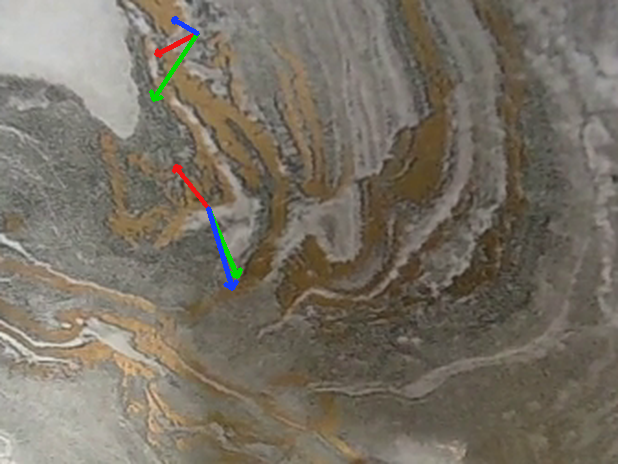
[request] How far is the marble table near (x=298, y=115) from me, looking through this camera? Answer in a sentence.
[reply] From the viewpoint of this photo, the marble table near (x=298, y=115) is 0.077 m away.
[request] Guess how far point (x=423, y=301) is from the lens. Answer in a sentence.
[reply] Seen from the camera, point (x=423, y=301) lies at a depth of 0.080 m.
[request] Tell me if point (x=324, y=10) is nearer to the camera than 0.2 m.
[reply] Yes
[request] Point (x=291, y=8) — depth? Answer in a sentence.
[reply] Seen from the camera, point (x=291, y=8) lies at a depth of 0.074 m.
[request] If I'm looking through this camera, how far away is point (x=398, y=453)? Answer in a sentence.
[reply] Relative to the camera, point (x=398, y=453) sits at a depth of 0.087 m.
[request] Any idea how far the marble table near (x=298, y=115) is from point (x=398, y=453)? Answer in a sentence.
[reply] Point (x=398, y=453) lies at a distance from the marble table near (x=298, y=115) of about 0.043 m.
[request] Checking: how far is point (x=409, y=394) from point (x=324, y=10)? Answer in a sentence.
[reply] Point (x=409, y=394) and point (x=324, y=10) are 0.044 m apart.
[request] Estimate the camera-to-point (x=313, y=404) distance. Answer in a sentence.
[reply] Point (x=313, y=404) sits 0.088 m from the camera.
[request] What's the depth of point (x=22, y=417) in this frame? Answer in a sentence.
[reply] The distance from the camera to point (x=22, y=417) is 0.099 m.
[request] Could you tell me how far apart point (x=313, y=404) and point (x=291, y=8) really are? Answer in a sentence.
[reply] The distance from point (x=313, y=404) to point (x=291, y=8) is 0.046 m.
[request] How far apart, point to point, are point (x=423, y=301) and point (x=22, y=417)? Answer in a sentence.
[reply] The distance of point (x=423, y=301) from point (x=22, y=417) is about 0.058 m.
